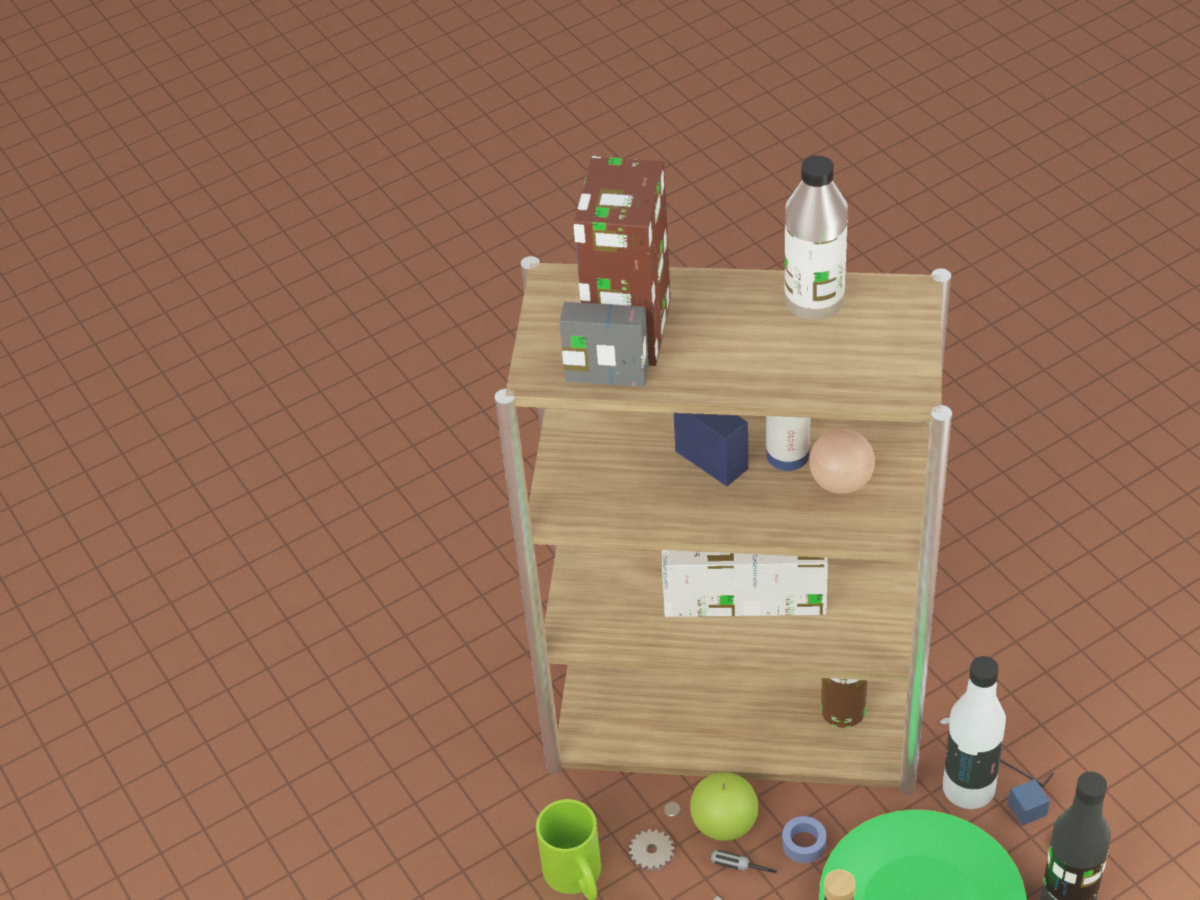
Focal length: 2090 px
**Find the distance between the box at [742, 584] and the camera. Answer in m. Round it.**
2.3

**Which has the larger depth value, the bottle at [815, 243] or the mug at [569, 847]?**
mug

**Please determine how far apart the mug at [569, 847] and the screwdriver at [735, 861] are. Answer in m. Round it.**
0.2

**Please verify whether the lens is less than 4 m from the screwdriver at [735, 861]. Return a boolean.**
true

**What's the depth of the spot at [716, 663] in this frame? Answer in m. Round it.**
2.3

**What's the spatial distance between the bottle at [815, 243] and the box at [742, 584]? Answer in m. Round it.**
0.5

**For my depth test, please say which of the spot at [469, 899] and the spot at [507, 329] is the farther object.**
spot at [507, 329]

